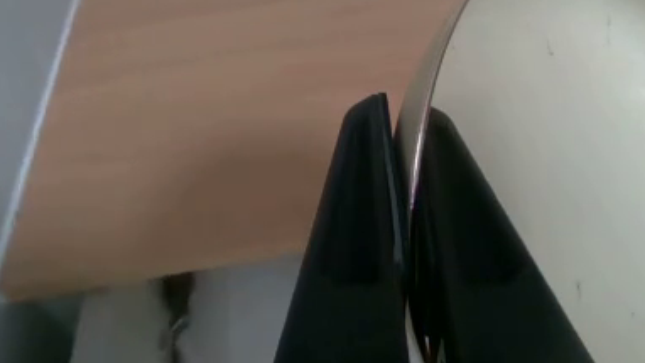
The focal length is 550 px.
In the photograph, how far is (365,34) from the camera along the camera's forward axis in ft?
1.452

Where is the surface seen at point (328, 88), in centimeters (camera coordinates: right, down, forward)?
(0.5, -6.9, 40.9)

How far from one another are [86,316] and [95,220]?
2.26 inches

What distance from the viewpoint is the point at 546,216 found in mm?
148

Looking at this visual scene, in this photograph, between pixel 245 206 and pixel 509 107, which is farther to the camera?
pixel 245 206

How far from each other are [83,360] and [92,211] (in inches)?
3.49

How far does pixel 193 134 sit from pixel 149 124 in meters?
0.035

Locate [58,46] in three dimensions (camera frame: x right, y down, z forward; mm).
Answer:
(-212, -109, 449)

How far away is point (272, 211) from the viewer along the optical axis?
0.349 m

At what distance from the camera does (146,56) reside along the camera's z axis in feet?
1.447

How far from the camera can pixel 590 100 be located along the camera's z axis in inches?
6.17

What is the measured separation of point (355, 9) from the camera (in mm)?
463

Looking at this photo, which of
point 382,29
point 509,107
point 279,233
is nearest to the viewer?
point 509,107

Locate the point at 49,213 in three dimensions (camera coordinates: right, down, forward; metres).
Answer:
(-0.171, 0.019, 0.358)

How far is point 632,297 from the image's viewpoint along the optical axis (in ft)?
0.508

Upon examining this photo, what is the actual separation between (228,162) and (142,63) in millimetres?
129

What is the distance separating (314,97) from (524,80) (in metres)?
0.266

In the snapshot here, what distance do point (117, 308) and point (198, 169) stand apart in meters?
0.099

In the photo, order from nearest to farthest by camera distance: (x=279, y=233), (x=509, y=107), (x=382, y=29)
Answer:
(x=509, y=107) → (x=279, y=233) → (x=382, y=29)

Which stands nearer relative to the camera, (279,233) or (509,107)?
(509,107)

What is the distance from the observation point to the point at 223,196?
1.174ft

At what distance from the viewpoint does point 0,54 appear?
365 mm
